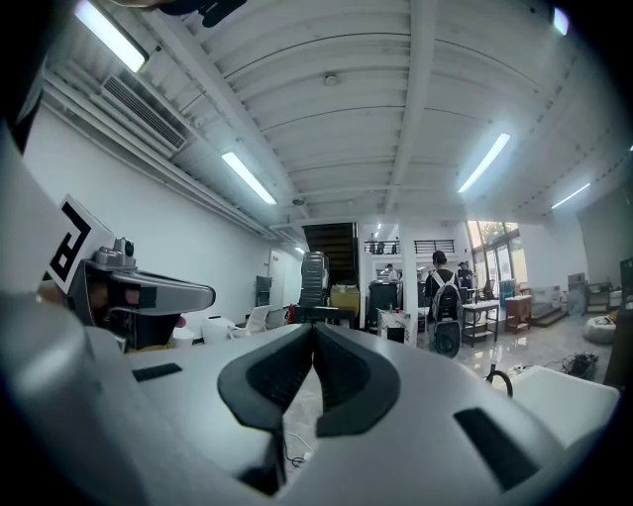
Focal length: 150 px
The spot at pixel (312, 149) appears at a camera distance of 1.705 m.
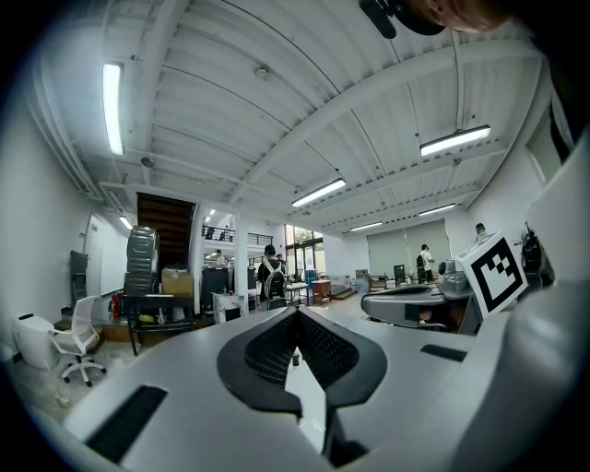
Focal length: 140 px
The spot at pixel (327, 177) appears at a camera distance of 2.555 m.
